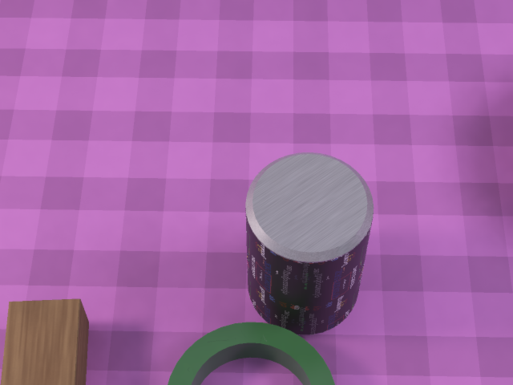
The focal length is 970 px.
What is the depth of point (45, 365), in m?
0.582
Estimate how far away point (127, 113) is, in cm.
72.6
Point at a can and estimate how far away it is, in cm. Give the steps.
Pixel: (307, 241)
Endpoints: (247, 243), (367, 243)
Apparent size = 367 − 247 = 120 px
Real size ≈ 7.0 cm
Depth = focal length × real size / apparent size = 970 × 7.0 / 120 = 56.6 cm
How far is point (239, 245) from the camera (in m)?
0.666
